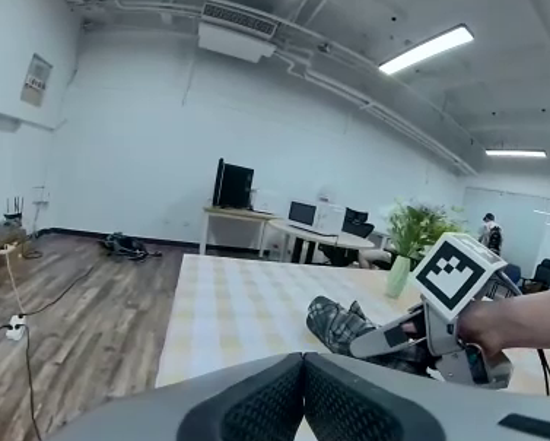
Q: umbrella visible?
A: yes
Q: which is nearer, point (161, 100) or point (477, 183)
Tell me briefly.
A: Depth-wise, of point (161, 100) and point (477, 183), the nearer is point (161, 100).
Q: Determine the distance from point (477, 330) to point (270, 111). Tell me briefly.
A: The estimated distance from point (270, 111) to point (477, 330) is 398 cm.
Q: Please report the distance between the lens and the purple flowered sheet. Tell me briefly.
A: I don't see any purple flowered sheet in this image.
